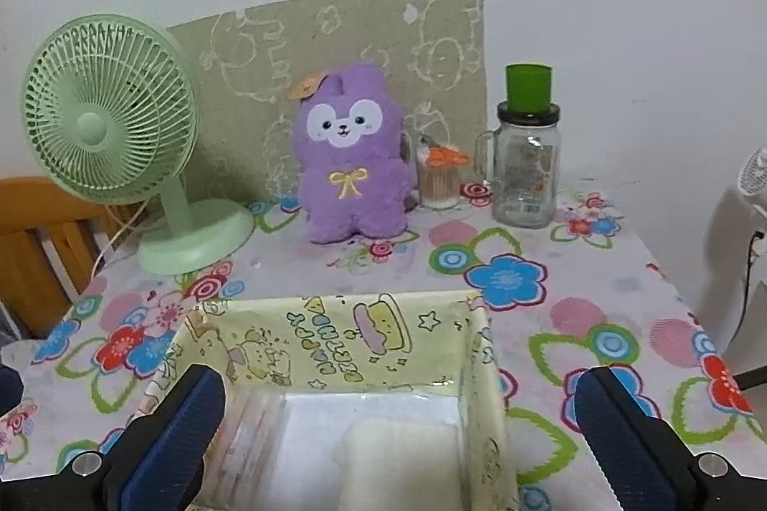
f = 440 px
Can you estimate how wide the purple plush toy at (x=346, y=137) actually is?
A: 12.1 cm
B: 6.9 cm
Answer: A
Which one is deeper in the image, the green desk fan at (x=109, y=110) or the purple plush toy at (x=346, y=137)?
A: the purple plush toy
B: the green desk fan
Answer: A
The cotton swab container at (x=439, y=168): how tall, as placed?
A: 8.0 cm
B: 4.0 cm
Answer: A
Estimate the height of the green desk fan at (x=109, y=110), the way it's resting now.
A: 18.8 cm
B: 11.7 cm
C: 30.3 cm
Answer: C
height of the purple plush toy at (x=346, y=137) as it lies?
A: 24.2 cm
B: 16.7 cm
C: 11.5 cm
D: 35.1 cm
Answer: B
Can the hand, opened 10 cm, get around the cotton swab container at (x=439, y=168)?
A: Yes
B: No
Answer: A
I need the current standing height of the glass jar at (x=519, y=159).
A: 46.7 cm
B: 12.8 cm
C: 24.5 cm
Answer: B
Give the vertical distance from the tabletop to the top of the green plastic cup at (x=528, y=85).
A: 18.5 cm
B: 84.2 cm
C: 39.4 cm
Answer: A
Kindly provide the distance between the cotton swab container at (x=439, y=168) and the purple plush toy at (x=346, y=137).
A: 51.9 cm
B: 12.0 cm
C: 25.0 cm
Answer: B
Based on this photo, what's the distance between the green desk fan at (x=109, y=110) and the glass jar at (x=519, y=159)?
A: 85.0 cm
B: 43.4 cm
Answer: B
